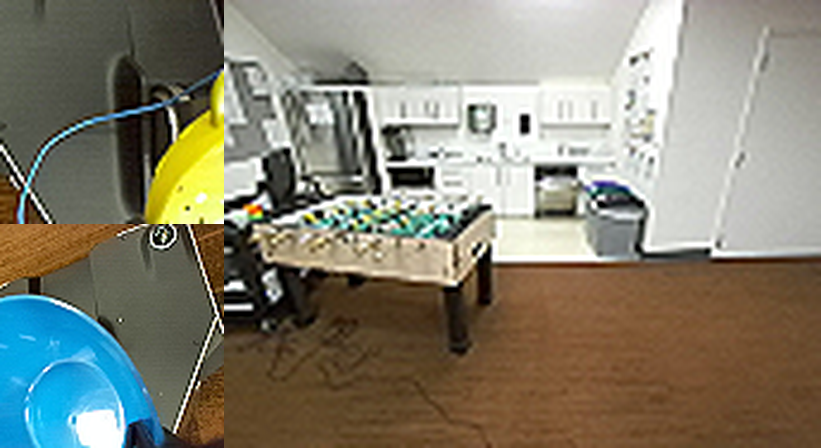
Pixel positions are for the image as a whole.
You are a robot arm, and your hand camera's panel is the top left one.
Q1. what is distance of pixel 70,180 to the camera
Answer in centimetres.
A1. 38.8

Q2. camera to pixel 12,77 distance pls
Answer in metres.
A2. 0.398

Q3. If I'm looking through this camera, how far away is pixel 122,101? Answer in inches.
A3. 16.8

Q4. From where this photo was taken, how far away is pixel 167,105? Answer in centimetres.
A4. 35.7

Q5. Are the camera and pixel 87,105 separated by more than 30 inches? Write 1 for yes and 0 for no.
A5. 0

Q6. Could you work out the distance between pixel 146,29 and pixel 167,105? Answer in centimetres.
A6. 20.8

